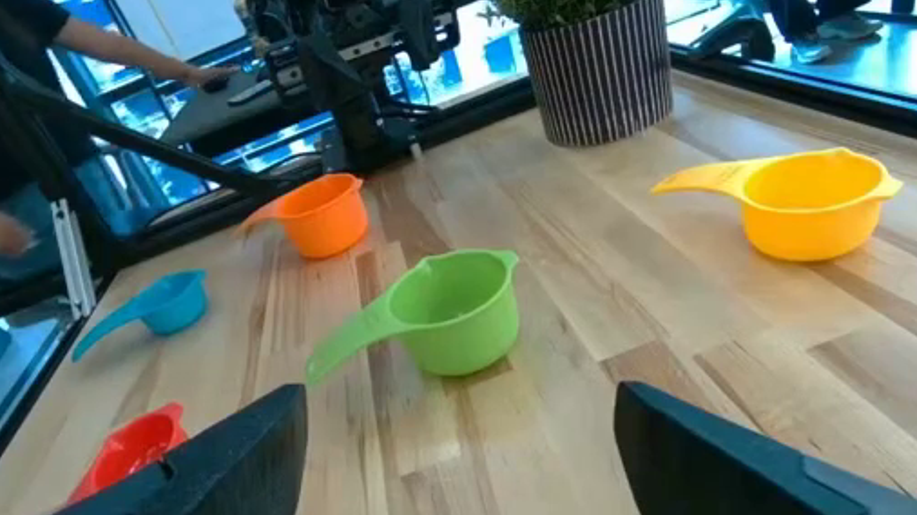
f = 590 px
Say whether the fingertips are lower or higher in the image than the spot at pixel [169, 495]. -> higher
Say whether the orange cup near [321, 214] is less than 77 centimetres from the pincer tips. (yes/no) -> yes
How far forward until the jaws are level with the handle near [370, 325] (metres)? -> about 0.233 metres
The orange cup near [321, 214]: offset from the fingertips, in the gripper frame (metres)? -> left by 0.092 metres / down by 0.053 metres / forward by 0.430 metres
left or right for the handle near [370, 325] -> left
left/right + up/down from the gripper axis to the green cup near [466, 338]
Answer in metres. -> right by 0.021 metres / down by 0.079 metres
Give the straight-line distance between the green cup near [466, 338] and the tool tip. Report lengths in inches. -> about 8.9 inches
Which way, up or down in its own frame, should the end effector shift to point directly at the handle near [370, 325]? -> down
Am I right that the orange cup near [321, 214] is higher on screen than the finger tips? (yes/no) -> yes
